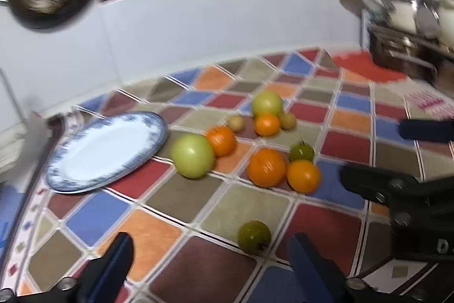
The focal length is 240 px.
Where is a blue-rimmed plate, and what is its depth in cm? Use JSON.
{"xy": [110, 148], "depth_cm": 37.1}
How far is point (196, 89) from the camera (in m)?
0.514
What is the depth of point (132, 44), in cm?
46.0
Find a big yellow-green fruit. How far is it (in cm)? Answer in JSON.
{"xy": [267, 102], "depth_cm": 32.9}
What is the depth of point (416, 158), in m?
0.243
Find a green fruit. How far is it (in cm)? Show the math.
Location: (193, 155)
Endpoints: (182, 135), (203, 175)
Apparent size = √((203 − 182)² + (175 − 135)²) = 45 px
Physical size ≈ 5.0 cm
Distance from the camera = focal length × physical size ÷ apparent size = 240 × 5.0 ÷ 45 = 26.7 cm
